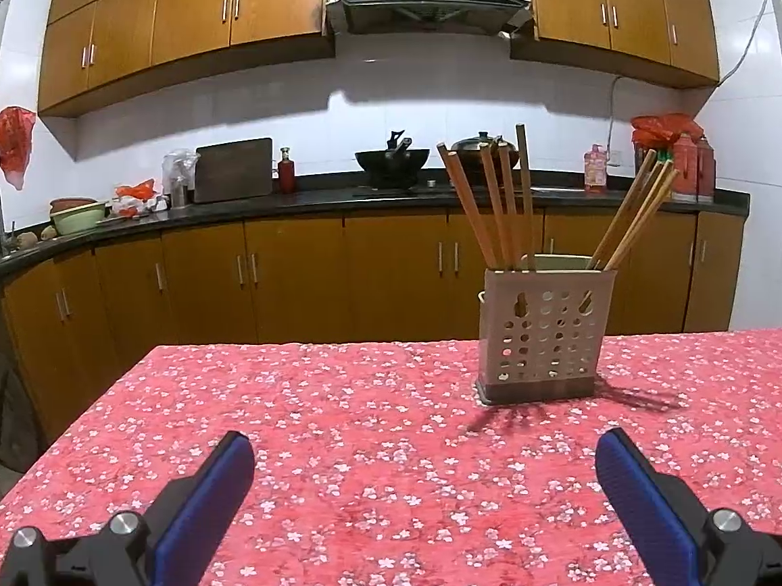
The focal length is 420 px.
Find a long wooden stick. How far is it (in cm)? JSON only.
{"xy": [459, 177], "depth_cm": 31.8}
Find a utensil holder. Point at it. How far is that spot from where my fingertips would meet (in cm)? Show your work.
Where the fingertips would meet: pixel (425, 428), depth ≈ 13.1 cm
Utensil holder: pixel (542, 323), depth ≈ 40.3 cm
Forward = object depth - fingertip depth = 40.3 - 13.1 = 27.2 cm
Right of the fingertips ≈ 11.6 cm
Down from the fingertips ≈ -3.2 cm
Straight-line distance = sqrt(forward^2 + right^2 + down^2) = sqrt(27.2^2 + 11.6^2 + (-3.2)^2) = 29.7 cm
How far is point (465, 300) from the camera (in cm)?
161.9
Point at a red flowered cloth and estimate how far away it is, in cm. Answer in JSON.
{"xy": [426, 560], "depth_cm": 24.1}
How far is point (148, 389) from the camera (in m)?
0.433
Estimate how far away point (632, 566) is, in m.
0.219
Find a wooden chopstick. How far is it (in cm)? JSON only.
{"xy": [662, 185], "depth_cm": 32.5}
